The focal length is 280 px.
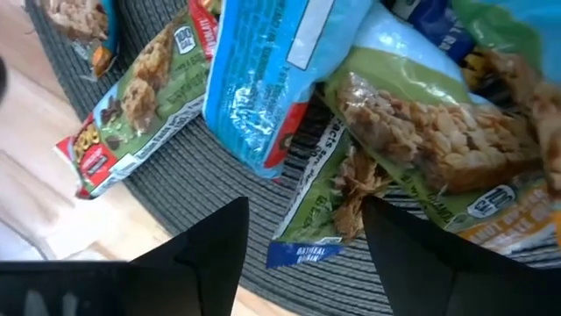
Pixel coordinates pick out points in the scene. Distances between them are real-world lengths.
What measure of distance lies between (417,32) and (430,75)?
1.3 cm

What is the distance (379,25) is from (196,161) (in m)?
0.108

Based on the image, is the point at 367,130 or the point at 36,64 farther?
the point at 36,64

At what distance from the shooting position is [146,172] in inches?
6.50

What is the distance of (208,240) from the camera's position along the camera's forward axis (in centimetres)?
6.9

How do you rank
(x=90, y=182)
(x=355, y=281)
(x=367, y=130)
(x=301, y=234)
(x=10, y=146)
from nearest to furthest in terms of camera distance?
(x=367, y=130) < (x=301, y=234) < (x=355, y=281) < (x=90, y=182) < (x=10, y=146)

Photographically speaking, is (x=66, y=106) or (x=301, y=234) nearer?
(x=301, y=234)

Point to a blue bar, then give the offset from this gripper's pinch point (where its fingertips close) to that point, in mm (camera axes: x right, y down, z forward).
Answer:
(262, 83), offset (-16, -42, -23)

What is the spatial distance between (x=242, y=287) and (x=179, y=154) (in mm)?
86

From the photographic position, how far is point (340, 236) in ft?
0.365

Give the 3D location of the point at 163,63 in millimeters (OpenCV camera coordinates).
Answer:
(-49, -39, 115)

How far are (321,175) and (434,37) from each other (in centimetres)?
5.5

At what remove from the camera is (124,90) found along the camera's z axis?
0.128 m

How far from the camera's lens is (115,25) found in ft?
0.427

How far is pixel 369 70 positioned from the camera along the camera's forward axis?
0.255 feet

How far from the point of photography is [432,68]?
76 mm

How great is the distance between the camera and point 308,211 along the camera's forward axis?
0.104 meters

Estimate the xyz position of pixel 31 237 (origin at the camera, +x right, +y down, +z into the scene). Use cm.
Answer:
(-22.1, 6.8, 24.8)
